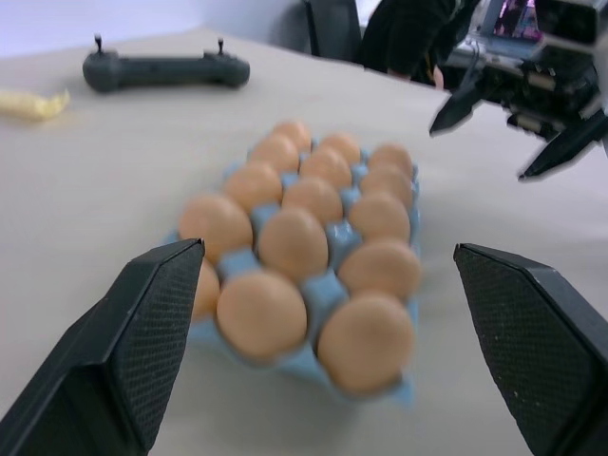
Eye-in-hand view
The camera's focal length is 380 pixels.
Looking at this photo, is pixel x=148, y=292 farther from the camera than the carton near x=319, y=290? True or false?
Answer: false
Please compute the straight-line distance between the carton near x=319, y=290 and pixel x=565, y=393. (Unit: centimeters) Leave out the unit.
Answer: 12.9
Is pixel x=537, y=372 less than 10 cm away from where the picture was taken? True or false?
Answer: true
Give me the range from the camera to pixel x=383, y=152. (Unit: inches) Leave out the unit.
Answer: 11.8
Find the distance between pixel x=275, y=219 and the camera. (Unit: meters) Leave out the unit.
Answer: 0.206
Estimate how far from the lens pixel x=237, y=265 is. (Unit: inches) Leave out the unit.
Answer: 7.8
